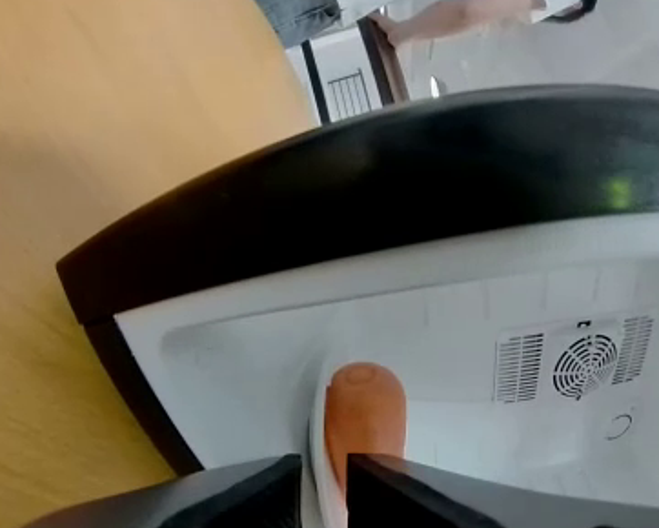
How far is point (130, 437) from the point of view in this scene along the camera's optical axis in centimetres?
8.5

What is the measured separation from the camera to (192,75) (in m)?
0.190

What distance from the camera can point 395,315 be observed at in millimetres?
254

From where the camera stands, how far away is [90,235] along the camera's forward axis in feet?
0.317

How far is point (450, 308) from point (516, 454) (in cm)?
23.5

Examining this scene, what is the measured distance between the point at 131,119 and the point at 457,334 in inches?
11.85

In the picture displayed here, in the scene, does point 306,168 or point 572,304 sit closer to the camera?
point 306,168

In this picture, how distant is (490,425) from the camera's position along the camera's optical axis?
262 millimetres

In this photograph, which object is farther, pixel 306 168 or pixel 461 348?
pixel 461 348

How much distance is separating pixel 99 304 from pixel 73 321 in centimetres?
4.3

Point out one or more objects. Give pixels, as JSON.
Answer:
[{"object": "plate", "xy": [323, 467]}, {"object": "orange sausage", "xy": [364, 408]}]

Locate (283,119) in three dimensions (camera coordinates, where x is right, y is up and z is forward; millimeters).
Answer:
(-64, 208, 381)

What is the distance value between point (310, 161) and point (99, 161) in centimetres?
12.7

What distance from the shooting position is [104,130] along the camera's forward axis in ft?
0.364

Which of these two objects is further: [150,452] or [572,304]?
[572,304]

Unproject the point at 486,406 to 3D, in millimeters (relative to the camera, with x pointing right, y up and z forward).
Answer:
(181, -154, 258)

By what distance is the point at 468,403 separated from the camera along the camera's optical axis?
0.860 ft

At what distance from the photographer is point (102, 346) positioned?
0.065 metres
